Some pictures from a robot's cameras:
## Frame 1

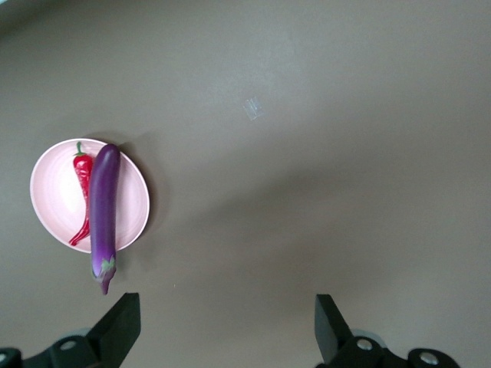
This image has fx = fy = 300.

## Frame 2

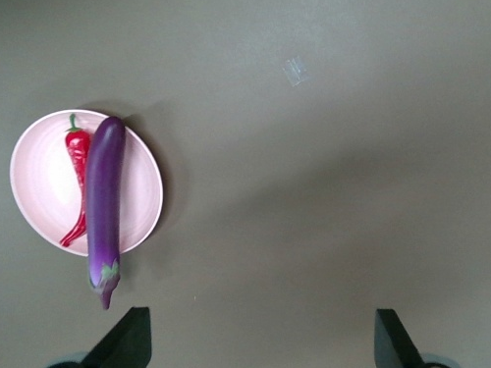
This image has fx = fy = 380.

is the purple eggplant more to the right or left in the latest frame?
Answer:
left
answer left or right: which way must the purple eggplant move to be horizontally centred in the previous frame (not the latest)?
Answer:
right
